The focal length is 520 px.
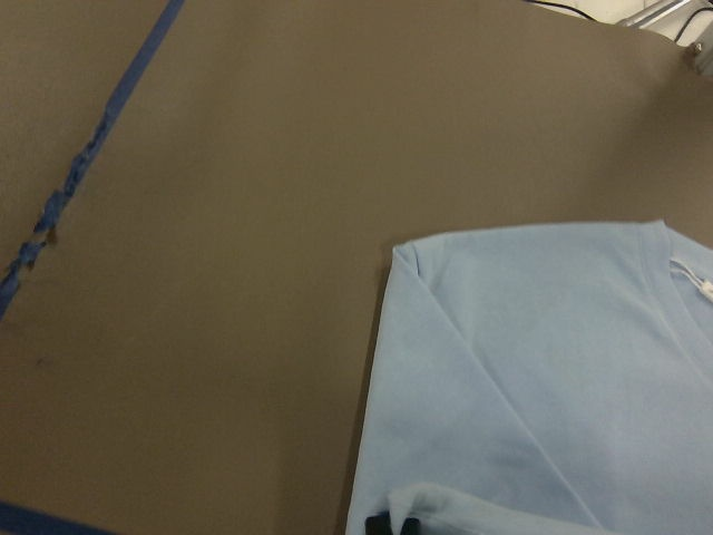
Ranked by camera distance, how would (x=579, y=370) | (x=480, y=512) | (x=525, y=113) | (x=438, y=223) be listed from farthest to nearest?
(x=525, y=113) > (x=438, y=223) > (x=579, y=370) > (x=480, y=512)

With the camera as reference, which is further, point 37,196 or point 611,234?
point 611,234

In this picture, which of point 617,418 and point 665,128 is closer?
point 617,418

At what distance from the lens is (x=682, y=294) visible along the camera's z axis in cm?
30.2

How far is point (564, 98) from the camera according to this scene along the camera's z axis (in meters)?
0.36

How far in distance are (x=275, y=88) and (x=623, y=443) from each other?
0.28m

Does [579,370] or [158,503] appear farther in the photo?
[579,370]

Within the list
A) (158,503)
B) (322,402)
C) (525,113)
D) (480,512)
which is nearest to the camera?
(480,512)

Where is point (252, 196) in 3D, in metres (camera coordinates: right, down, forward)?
(-0.059, -0.041, 0.291)

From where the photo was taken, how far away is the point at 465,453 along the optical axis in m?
0.25

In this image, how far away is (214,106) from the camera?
12.36 inches

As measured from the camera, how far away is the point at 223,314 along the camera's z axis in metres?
0.26

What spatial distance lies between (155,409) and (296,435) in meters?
0.07

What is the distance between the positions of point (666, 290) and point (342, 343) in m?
0.19

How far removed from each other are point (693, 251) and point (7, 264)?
15.11 inches

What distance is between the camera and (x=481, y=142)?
1.084 ft

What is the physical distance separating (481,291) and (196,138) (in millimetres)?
185

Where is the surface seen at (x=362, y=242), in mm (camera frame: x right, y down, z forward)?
(3, -16, 288)

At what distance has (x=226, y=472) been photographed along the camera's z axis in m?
0.23

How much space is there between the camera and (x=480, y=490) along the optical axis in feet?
0.79

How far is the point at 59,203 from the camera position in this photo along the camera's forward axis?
0.27 m

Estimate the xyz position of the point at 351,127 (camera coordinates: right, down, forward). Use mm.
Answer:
(-3, -89, 321)

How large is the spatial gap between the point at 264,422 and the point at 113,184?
0.505 feet
